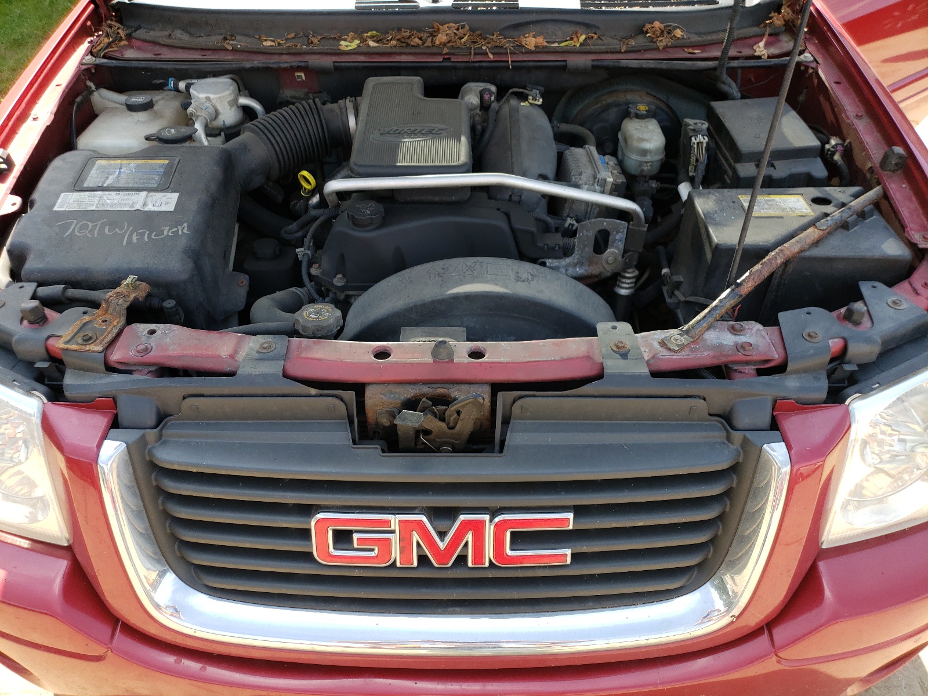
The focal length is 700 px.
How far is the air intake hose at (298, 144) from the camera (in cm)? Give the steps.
Edge pixels: (234, 162), (357, 112)
Actual span ≈ 27.5 cm
Apparent span = √((357 - 234)² + (162 - 112)²) = 133 px
Depth = focal length · actual span / apparent span = 700 · 27.5 / 133 = 144.7 cm
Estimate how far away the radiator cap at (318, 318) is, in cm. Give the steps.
Edge pixels: (293, 321), (342, 321)
Actual span ≈ 7.0 cm
Apparent span = 342 - 293 = 49 px
Depth = focal length · actual span / apparent span = 700 · 7.0 / 49 = 100.0 cm
